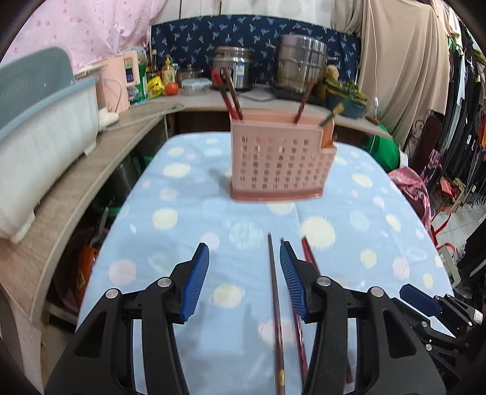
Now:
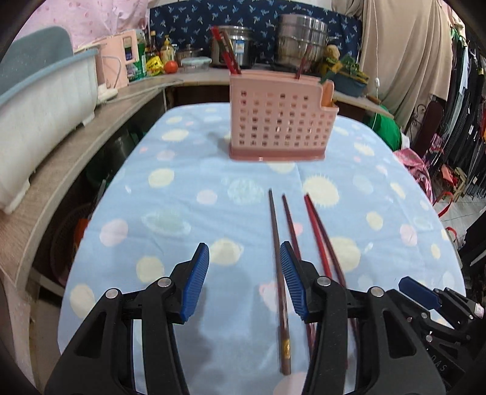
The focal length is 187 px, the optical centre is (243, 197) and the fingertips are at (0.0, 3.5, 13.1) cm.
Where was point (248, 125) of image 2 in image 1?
[249, 169]
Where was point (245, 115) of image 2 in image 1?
[246, 160]
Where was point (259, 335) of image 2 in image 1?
[258, 366]
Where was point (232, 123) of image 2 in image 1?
[233, 165]
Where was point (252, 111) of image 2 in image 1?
[253, 156]
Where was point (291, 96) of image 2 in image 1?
[292, 141]
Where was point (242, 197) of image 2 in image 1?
[243, 242]
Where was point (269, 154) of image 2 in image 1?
[269, 195]
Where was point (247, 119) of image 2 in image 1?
[247, 164]
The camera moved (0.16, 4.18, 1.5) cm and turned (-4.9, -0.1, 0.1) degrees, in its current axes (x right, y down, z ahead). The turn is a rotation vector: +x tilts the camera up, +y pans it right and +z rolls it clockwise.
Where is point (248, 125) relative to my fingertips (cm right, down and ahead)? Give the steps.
In image 1: (249, 169)
Lens distortion: too large to triangulate
Depth by eye ≈ 27.3 cm
Right of the camera ≈ 0.7 cm
Down from the camera ≈ -11.0 cm
From the fingertips = (right, down, depth) − fingertips = (0.7, -11.0, 27.3) − (0.0, 3.5, 13.1) = (0.7, -14.5, 14.2) cm
If I closed now, would that point be between the fingertips? no
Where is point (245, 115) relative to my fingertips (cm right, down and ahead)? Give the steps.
In image 1: (246, 160)
Lens distortion: too large to triangulate
Depth by eye ≈ 26.1 cm
Right of the camera ≈ 0.2 cm
Down from the camera ≈ -12.2 cm
From the fingertips = (right, down, depth) − fingertips = (0.2, -12.2, 26.1) − (0.0, 3.5, 13.1) = (0.2, -15.7, 13.0) cm
If I closed now, would that point be between the fingertips? no
